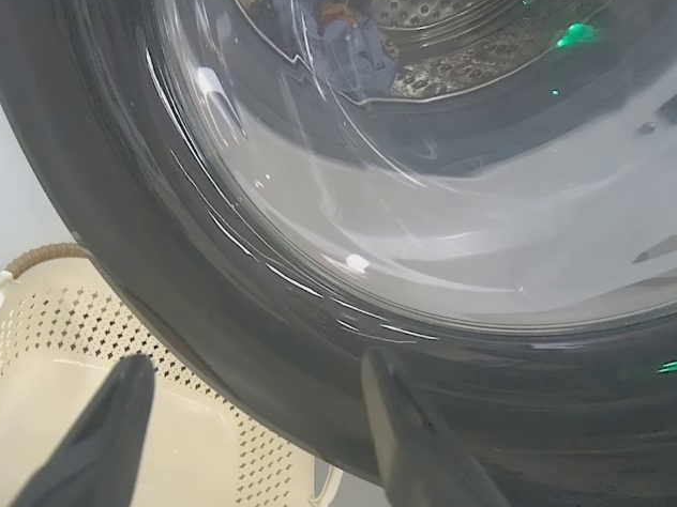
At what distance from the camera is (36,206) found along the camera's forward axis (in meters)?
0.384

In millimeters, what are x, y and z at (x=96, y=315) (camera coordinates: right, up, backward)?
(-211, -54, -438)

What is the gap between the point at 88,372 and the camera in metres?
0.464

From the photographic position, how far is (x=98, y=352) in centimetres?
46.1

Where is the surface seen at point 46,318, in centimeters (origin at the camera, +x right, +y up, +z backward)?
(-25.3, -5.7, -42.8)

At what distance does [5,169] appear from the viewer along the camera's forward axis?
355mm

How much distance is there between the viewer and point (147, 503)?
17.43 inches

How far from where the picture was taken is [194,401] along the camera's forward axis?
53.0 cm

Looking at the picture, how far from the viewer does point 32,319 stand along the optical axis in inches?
16.51

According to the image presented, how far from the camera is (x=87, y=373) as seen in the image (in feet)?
1.523

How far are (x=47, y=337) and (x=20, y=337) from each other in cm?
2.3

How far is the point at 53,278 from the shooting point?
403mm

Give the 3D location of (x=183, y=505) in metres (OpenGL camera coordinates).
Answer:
(-0.141, -0.233, -0.460)
